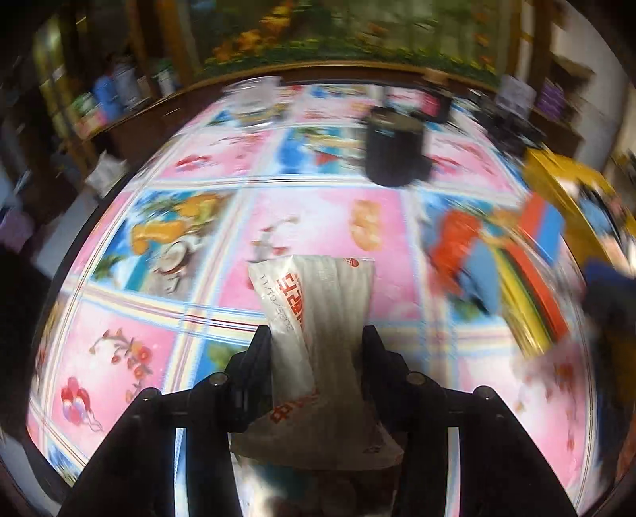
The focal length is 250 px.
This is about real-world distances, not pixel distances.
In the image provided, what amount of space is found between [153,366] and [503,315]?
0.233 metres

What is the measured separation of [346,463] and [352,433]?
0.015m

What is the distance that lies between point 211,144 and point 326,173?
188mm

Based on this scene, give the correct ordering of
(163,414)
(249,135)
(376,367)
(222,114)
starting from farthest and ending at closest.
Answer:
1. (222,114)
2. (249,135)
3. (376,367)
4. (163,414)

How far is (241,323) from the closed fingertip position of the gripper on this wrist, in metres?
0.046

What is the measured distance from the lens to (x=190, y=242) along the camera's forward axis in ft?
0.599

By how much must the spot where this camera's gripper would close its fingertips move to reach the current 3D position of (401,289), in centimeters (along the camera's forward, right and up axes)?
(1.6, 5.3, 2.1)

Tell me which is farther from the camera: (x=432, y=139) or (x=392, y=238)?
(x=432, y=139)

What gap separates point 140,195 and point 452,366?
13.33 inches

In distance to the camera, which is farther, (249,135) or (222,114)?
(222,114)

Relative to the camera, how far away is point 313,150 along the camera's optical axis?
255 millimetres

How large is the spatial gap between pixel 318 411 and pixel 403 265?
0.351 ft

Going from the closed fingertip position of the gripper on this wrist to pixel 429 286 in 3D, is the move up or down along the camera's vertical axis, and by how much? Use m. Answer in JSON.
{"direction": "up", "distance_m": 0.023}

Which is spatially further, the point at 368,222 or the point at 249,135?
the point at 249,135

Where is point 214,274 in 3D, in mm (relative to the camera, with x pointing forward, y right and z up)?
(163, -73, -5)

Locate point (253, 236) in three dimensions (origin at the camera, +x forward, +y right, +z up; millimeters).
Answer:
(182, -49, 24)

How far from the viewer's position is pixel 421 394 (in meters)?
0.066

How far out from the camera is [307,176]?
22.3 cm

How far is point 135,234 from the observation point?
192 mm

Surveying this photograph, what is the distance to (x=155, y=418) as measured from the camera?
0.177 ft

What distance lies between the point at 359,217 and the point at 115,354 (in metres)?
0.216

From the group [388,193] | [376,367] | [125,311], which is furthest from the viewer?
[388,193]

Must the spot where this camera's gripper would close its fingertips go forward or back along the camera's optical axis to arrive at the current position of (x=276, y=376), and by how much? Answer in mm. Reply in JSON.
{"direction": "back", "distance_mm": 24}

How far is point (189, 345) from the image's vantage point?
0.434ft

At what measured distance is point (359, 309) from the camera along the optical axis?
0.122m

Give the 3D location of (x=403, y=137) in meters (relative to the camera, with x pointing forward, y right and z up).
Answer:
(0.166, 0.068, 0.103)

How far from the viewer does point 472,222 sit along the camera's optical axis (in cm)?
13.9
